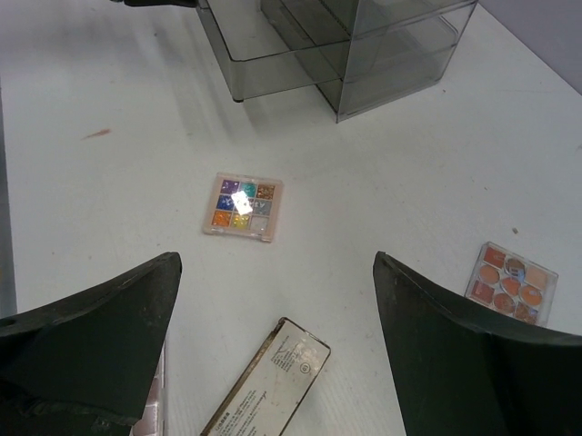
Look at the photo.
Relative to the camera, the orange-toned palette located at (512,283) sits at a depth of 0.337 m.
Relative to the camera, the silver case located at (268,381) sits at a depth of 0.290 m.
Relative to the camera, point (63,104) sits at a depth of 0.441 m.
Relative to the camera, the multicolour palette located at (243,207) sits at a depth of 0.373 m.
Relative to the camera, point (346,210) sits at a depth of 0.378 m.
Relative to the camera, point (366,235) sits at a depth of 0.364 m.
